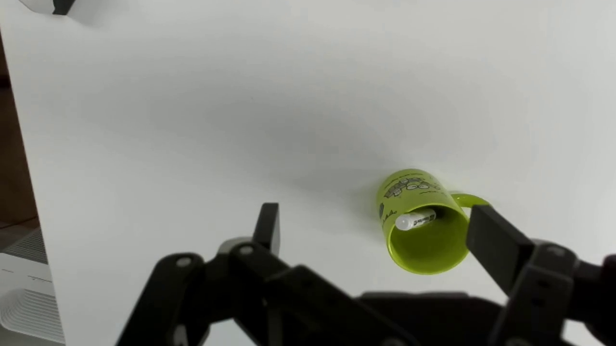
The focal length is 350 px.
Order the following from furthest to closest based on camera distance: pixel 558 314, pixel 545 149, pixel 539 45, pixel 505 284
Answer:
1. pixel 545 149
2. pixel 539 45
3. pixel 505 284
4. pixel 558 314

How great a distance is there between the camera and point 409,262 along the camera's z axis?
375mm

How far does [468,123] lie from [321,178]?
0.592 feet

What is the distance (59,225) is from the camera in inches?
19.16

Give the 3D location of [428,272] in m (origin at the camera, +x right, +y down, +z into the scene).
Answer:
(0.123, 0.101, 0.366)

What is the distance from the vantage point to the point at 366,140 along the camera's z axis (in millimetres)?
415

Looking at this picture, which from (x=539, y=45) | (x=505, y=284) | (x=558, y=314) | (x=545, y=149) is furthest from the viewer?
(x=545, y=149)

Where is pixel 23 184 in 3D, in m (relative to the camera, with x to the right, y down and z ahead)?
(-1.124, 0.039, 1.388)

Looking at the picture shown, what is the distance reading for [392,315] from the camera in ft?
0.291

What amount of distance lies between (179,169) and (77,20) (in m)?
0.194

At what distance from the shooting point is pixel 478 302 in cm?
9.4

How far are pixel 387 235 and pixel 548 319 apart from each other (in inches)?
10.95

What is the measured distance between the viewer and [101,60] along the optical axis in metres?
0.400

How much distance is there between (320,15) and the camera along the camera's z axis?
0.369 m

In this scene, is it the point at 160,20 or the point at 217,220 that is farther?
the point at 217,220

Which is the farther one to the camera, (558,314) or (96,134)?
(96,134)

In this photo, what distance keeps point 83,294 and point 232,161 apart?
32.7cm

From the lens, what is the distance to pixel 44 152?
447 mm

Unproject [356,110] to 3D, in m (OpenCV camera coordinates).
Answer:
(0.053, -0.073, 0.403)

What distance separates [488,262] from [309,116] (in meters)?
0.293

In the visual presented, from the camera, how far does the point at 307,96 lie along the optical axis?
0.400m

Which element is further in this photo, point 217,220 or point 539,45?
point 217,220

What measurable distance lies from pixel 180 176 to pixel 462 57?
0.356 meters
